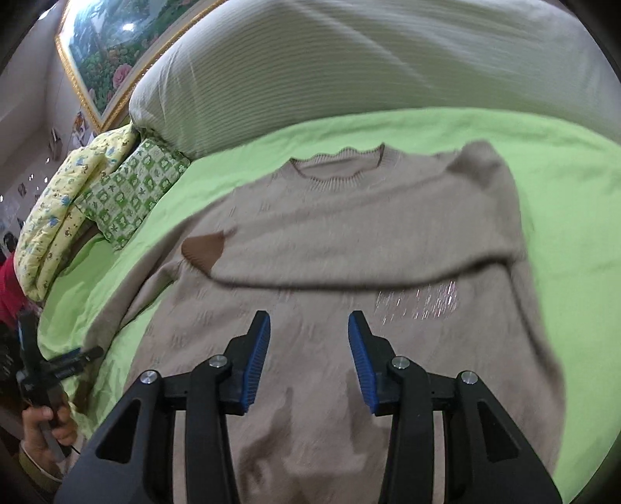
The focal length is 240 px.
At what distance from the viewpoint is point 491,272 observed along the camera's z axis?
0.526 feet

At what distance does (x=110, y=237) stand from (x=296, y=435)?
0.71 metres

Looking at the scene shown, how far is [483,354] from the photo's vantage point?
12.7 centimetres

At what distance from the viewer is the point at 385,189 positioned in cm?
27.9

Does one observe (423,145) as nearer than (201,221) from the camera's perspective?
Yes

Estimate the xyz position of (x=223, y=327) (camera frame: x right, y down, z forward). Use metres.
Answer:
(-0.091, 0.076, 0.237)

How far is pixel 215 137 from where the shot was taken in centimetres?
51.6

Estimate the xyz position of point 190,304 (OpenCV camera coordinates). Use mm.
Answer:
(-152, 61, 275)

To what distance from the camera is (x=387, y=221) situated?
25.2 cm

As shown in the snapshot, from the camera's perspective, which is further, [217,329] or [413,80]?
[413,80]

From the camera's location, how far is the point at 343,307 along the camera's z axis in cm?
21.1

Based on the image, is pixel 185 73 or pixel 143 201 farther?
pixel 143 201

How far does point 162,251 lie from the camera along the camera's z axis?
37.4cm

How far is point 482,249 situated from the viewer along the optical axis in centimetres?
17.7

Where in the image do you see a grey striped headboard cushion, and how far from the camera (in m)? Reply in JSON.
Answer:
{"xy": [349, 69], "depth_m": 0.314}

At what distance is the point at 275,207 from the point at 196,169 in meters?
0.36

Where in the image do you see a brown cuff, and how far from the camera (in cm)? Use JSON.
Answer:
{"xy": [204, 250], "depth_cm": 31.8}

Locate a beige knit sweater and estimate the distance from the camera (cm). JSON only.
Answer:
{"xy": [349, 240], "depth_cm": 25.4}

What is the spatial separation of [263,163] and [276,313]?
31.7 cm

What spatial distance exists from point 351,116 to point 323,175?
15.1 centimetres

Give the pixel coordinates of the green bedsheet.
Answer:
[562,163]
